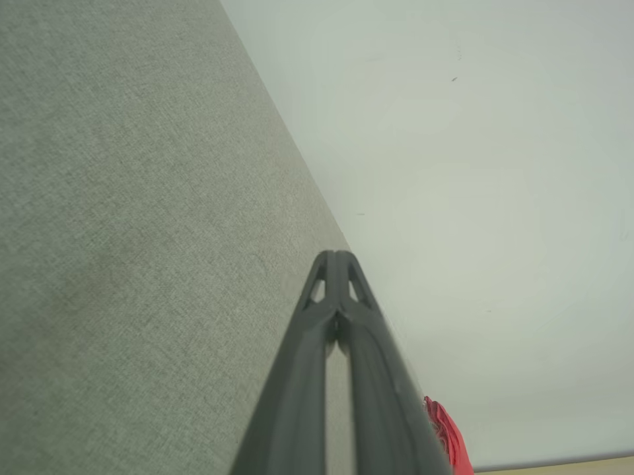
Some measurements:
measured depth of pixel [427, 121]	58.4 cm.
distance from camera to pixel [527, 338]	81.5 cm.
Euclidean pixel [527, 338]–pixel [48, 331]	98.7 cm.
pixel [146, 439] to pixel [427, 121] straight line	60.6 cm.
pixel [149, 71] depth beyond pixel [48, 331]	9.3 cm.
